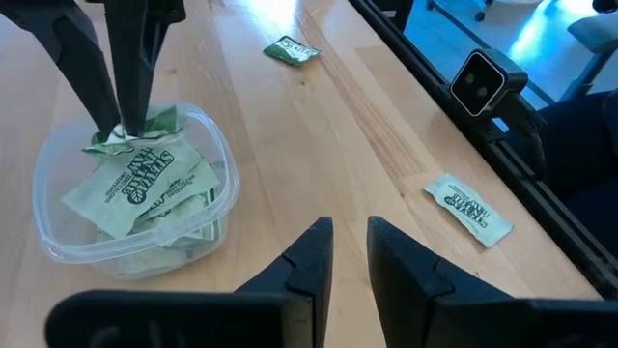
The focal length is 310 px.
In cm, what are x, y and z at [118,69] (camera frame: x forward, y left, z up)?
(13.6, 8.5, 4.7)

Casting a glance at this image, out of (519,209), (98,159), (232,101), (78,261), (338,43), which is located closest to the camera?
(78,261)

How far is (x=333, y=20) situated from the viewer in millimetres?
388

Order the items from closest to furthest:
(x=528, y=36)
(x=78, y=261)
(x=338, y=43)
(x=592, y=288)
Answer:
(x=78, y=261)
(x=592, y=288)
(x=338, y=43)
(x=528, y=36)

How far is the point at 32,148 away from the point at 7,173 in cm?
2.3

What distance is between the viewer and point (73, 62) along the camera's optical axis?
131 millimetres

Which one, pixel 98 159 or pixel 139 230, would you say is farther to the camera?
pixel 98 159

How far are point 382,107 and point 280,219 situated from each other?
15.3 cm

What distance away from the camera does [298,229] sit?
20.3cm

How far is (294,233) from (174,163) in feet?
0.274

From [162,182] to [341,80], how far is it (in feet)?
0.688

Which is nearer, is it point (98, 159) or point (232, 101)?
point (98, 159)

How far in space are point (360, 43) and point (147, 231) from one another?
313 mm

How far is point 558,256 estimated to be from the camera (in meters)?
0.212

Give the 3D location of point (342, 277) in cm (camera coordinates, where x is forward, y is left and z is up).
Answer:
(18.6, -1.8, -6.0)

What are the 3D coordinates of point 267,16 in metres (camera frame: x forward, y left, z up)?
(0.375, 0.053, 0.193)

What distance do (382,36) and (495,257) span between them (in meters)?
0.292

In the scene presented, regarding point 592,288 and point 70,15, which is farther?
point 592,288

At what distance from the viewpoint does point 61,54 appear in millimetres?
129

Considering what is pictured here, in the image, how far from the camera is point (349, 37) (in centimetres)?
36.8

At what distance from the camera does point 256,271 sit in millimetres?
183

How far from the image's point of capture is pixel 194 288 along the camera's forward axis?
173 millimetres

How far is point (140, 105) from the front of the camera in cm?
14.4
